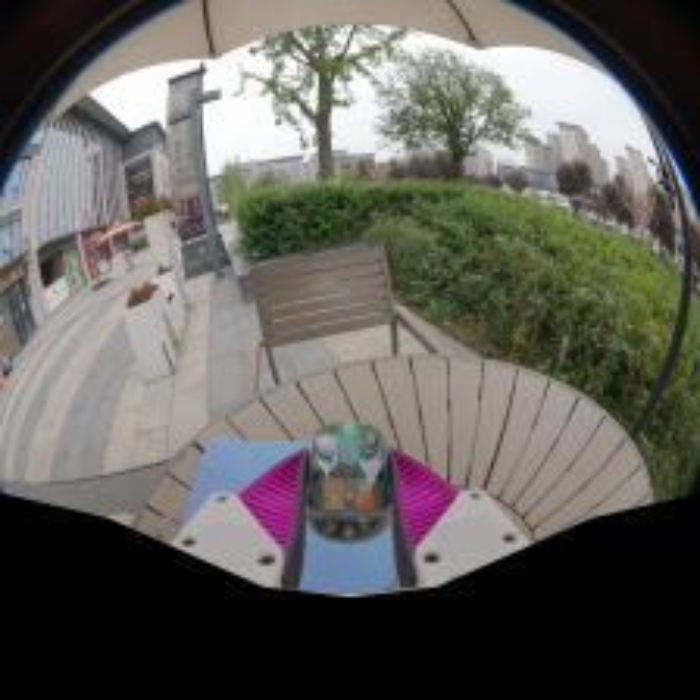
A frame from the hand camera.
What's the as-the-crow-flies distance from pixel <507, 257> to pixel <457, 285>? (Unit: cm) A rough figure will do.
53 cm
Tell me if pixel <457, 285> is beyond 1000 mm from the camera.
Yes
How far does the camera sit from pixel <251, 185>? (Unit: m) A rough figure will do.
4.47 m
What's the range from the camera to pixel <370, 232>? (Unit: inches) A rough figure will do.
107 in
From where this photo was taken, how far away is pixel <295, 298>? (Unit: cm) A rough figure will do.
92 cm
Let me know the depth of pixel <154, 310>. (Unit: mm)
1701 mm
